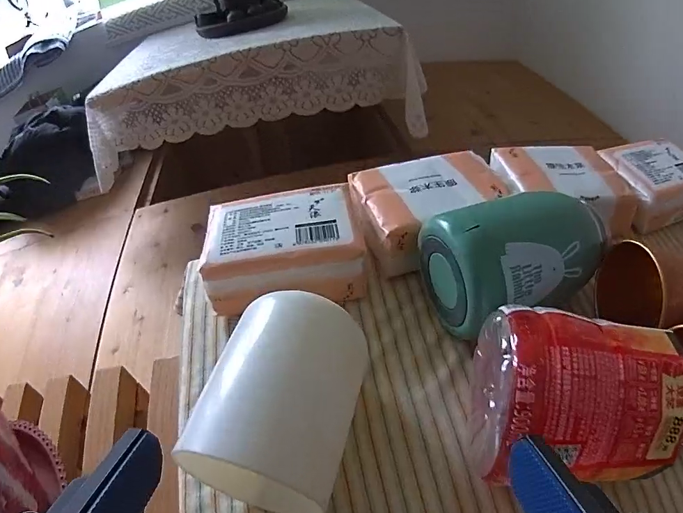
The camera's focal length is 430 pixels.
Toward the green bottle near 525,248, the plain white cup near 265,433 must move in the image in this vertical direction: up.
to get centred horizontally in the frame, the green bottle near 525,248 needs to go left.
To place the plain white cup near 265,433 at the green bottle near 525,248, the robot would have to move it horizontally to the right in the image.
